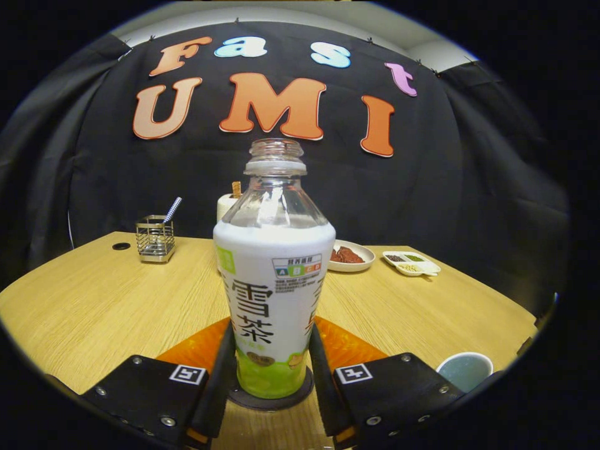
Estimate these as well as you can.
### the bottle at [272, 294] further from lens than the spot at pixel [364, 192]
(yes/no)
no

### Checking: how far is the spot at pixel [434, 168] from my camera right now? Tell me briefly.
Roughly 0.814 m.

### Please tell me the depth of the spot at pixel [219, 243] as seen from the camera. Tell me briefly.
0.081 m, roughly.

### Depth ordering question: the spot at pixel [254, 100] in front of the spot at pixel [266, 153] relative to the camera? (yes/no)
no

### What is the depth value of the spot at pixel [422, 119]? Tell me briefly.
0.747 m from the camera.

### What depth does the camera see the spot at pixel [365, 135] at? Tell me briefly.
0.696 m from the camera.

